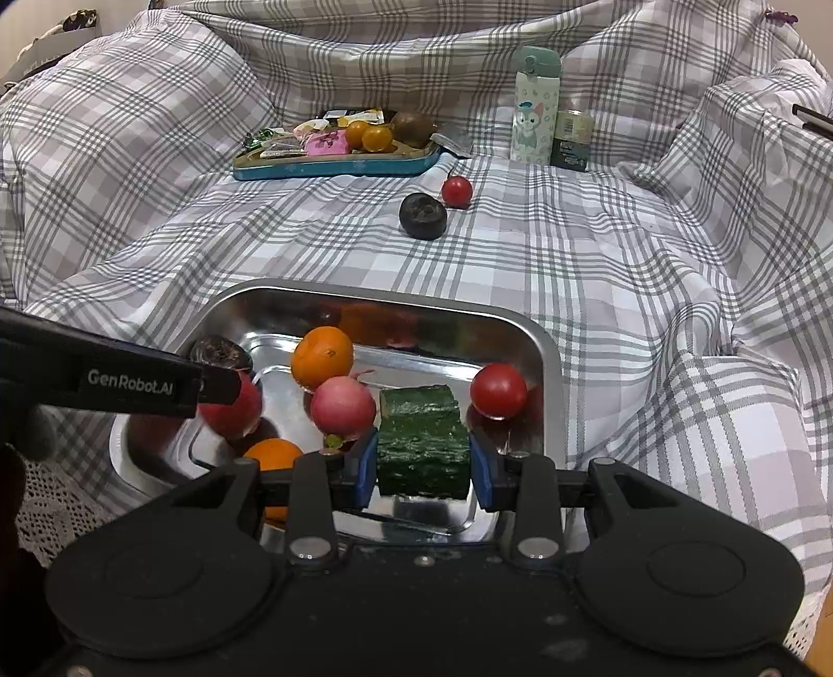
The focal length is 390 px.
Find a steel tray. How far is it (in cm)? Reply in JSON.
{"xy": [412, 339], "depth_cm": 26.8}
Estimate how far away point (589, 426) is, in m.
0.220
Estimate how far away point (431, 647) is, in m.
0.038
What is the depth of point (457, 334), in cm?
26.0
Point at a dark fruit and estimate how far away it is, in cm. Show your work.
Pixel: (423, 217)
Opposite edges: (399, 213), (447, 219)
Size in the image = √((447 − 399)² + (219 − 213)²) = 48 px
Physical size ≈ 4.4 cm
Distance = focal length × physical size / size in the image = 390 × 4.4 / 48 = 35.8 cm
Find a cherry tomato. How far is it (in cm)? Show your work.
Pixel: (458, 191)
Opposite edges: (441, 188), (472, 194)
Size in the image = √((472 − 441)² + (194 − 188)²) = 32 px
Physical size ≈ 3.3 cm
Distance = focal length × physical size / size in the image = 390 × 3.3 / 32 = 40.2 cm
